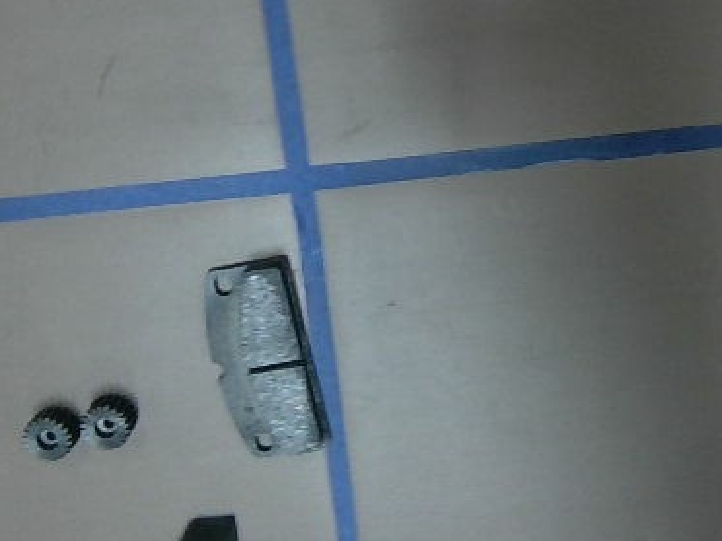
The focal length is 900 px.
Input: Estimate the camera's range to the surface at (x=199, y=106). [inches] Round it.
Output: 14 inches or so.
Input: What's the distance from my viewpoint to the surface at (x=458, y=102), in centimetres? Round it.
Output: 36 centimetres or so.
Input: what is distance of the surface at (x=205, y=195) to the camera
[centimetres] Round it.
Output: It's roughly 38 centimetres from the lens.
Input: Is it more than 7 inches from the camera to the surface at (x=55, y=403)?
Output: Yes.
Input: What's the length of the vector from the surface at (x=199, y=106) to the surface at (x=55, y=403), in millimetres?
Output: About 151 millimetres, straight-line.
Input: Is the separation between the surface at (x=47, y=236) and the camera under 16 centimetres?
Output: No.
